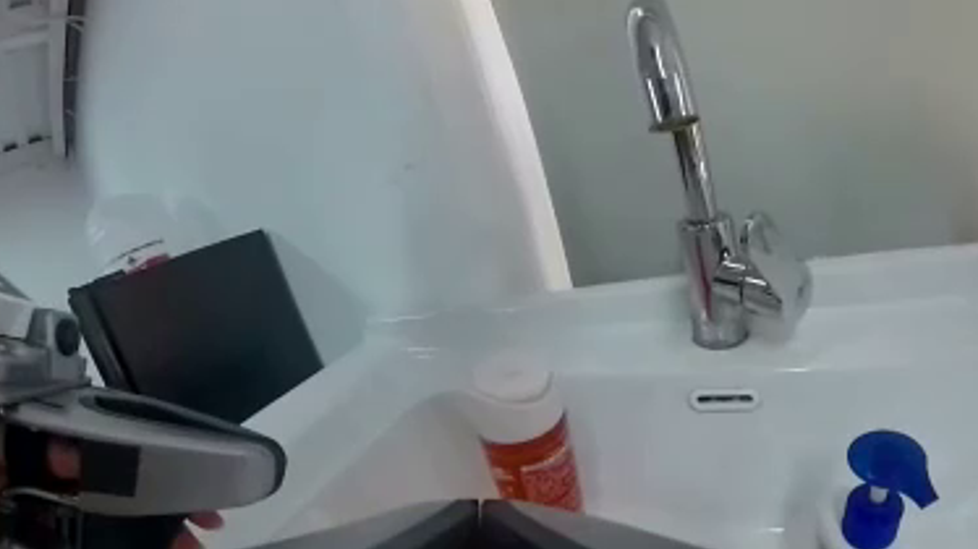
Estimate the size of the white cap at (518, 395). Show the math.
True size ≈ 5.2 cm
Edge pixels: (468, 414), (554, 382)
Size in pixels = sqrt((554 - 468)^2 + (414 - 382)^2) = 92 px
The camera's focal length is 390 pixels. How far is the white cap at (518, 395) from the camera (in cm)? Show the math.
Distance = focal length * true size / size in pixels = 390 * 5.2 / 92 = 22.0 cm
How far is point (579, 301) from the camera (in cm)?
41.9
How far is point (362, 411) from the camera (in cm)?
42.5
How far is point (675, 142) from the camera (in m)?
0.264
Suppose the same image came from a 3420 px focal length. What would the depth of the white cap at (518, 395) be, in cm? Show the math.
Distance = focal length * true size / size in pixels = 3420 * 5.2 / 92 = 193.3 cm
